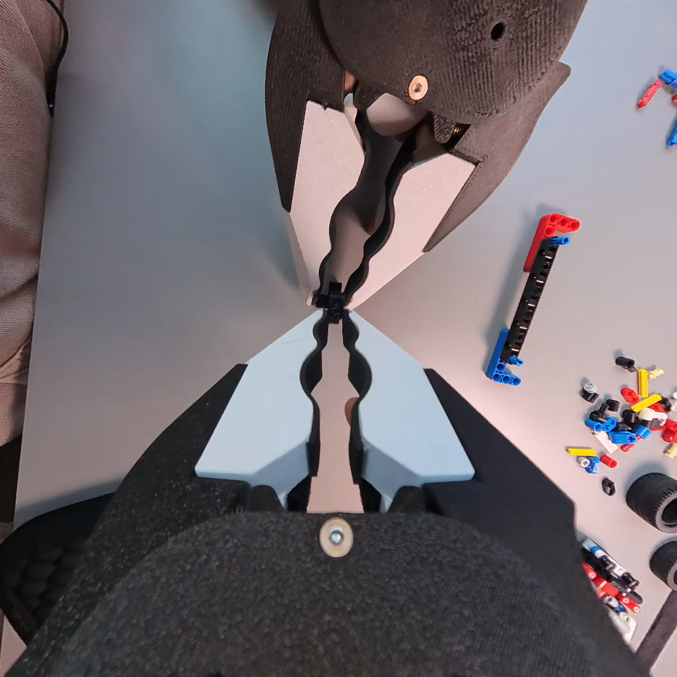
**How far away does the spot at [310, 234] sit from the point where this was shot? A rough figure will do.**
That's 13 cm.

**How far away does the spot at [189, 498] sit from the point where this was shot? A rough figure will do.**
That's 6 cm.

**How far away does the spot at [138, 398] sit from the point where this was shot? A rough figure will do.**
That's 19 cm.

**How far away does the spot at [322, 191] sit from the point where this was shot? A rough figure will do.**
That's 12 cm.

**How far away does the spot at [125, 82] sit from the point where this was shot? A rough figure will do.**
That's 16 cm.

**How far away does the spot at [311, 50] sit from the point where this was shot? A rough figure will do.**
That's 9 cm.

